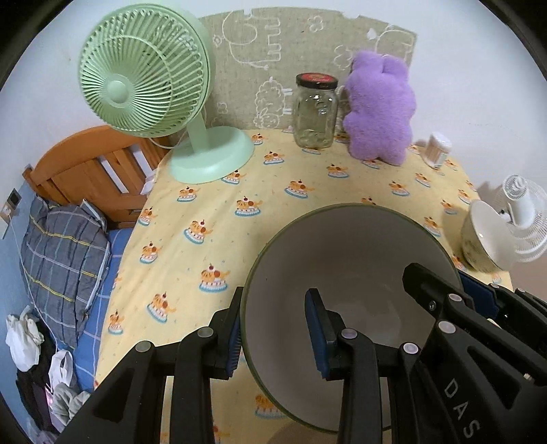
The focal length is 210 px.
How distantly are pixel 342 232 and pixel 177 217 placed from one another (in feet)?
0.856

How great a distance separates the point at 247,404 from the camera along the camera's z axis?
16.8 cm

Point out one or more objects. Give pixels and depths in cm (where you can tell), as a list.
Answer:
- table [274,184]: 32.1 cm
- capped glass jar [316,113]

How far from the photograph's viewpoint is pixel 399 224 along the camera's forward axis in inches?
4.38

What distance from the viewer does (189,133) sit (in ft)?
1.040

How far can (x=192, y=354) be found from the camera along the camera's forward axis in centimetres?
6.2

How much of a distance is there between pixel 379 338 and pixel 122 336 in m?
0.292

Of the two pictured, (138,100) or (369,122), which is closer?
(138,100)

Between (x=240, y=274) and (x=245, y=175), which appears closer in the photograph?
(x=240, y=274)

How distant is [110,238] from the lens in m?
0.639

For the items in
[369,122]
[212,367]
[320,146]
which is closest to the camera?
[212,367]

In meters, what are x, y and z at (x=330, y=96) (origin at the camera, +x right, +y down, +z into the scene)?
(0.088, -0.229, 0.275)

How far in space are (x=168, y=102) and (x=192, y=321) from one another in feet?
0.834

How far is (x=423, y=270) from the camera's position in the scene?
0.313 ft

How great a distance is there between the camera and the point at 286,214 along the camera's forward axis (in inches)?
11.45

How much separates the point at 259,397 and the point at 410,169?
44.7 cm

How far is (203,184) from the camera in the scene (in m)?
0.332

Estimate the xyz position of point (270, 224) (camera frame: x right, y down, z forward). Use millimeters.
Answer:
(-6, -19, 283)
